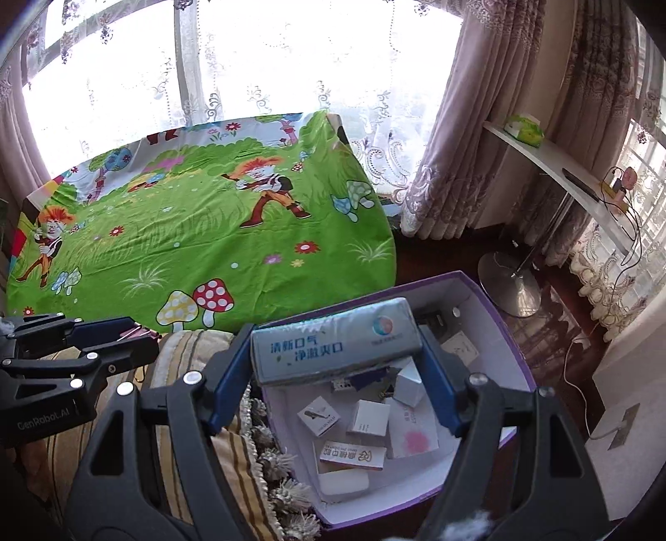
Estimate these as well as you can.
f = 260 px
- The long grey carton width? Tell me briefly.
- 2.6 cm
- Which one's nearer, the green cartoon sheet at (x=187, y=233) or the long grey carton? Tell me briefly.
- That would be the long grey carton.
